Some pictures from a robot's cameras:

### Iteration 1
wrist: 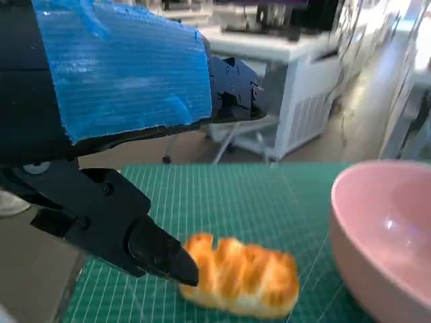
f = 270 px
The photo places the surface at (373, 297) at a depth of 18.5 cm.

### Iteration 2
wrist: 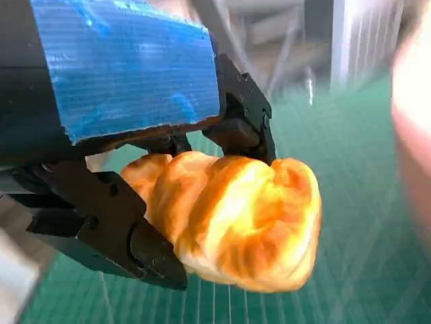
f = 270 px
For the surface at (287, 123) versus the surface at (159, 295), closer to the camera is the surface at (159, 295).
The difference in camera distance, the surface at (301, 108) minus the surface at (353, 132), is 5.5 cm.
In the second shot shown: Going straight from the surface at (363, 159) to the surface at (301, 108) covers 10.7 cm.

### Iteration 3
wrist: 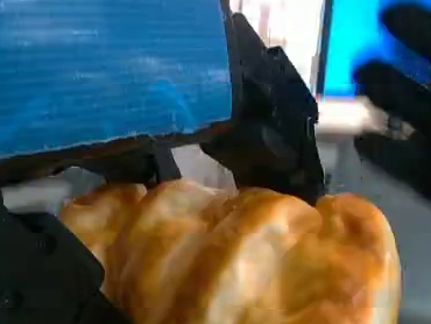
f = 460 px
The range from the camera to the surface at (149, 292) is 11.1 cm.
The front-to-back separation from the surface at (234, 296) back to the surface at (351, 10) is 102.5 cm.
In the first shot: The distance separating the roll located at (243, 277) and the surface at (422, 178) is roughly 22.7 cm.
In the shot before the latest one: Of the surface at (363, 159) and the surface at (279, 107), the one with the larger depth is the surface at (279, 107).
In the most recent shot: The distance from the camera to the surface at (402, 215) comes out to 91.8 cm.
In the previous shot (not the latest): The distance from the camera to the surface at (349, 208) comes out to 18.6 cm.
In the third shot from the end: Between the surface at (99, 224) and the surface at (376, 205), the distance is 29.8 cm.
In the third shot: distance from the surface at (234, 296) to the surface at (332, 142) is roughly 100.5 cm
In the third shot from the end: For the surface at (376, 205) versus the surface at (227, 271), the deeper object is the surface at (376, 205).
